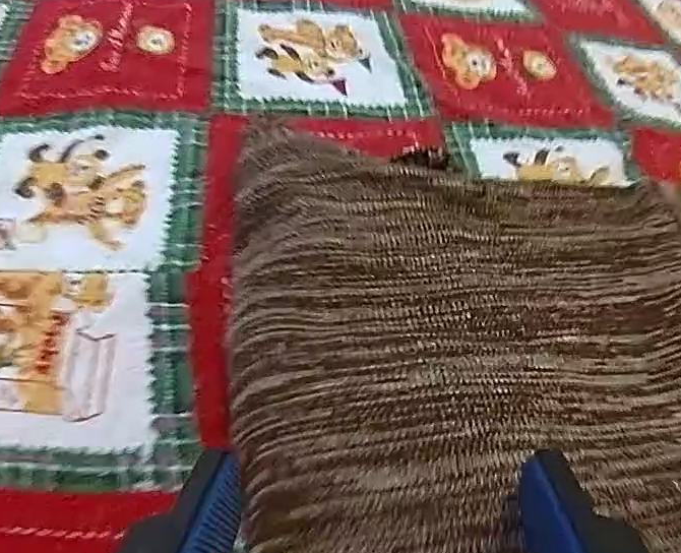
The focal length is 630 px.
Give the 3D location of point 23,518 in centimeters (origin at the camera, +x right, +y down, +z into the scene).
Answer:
(-8.1, 6.0, 13.5)

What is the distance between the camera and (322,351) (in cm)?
14.9

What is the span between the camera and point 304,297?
159 mm

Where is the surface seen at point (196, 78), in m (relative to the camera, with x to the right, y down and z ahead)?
(-0.062, -0.085, 0.255)

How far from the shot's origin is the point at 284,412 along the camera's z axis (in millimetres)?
141

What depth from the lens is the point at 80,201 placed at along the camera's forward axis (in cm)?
20.3

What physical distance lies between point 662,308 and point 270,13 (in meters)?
0.231

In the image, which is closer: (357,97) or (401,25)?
(357,97)

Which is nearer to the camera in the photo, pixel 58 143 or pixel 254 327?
pixel 254 327

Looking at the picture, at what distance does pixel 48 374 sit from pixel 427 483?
0.355ft

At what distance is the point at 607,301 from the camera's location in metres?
0.171

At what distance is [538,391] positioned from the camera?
0.145 meters

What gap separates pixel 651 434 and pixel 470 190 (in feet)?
0.302

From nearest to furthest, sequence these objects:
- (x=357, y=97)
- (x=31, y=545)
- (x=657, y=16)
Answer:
(x=31, y=545)
(x=357, y=97)
(x=657, y=16)

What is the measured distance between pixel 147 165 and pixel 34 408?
0.330ft

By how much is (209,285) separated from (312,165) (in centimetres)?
4.8

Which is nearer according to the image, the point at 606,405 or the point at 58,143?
the point at 606,405

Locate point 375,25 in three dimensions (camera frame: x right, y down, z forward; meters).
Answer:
(0.017, -0.129, 0.304)

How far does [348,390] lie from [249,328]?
0.107 feet

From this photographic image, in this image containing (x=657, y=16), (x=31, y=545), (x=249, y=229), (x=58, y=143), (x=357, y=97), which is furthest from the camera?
(x=657, y=16)

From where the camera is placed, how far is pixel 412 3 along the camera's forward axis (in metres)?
0.324

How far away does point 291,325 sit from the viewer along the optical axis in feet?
0.506

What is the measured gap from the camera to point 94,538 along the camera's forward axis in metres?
0.136
